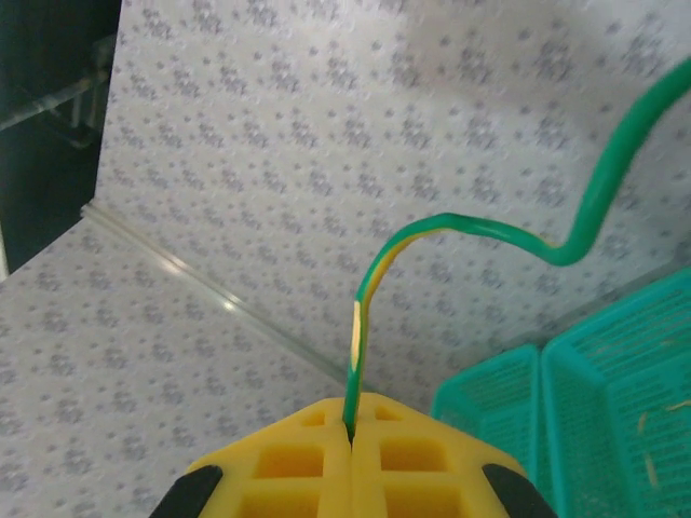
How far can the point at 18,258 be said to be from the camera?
3135 millimetres

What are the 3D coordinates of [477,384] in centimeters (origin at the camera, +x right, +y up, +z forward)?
(25.6, -24.5, 82.1)

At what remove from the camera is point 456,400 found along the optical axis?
33.88 inches

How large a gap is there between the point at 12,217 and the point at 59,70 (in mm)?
1177

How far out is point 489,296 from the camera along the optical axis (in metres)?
0.74

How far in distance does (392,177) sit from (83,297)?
0.66m

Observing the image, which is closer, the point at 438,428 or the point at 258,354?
the point at 438,428

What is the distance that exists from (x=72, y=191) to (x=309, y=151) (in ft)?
11.75

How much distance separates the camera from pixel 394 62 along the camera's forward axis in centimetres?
53.6

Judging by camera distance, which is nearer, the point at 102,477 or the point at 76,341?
the point at 102,477

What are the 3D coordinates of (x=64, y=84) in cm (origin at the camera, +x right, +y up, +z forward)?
(-192.3, 119.0, 283.6)

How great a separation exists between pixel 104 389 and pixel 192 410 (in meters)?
0.17

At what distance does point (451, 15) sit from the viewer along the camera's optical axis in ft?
1.58

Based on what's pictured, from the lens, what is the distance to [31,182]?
3.28 m

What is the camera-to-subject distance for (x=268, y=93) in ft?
2.04

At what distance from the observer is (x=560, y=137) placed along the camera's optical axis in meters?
0.53

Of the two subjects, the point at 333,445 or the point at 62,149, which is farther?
the point at 62,149
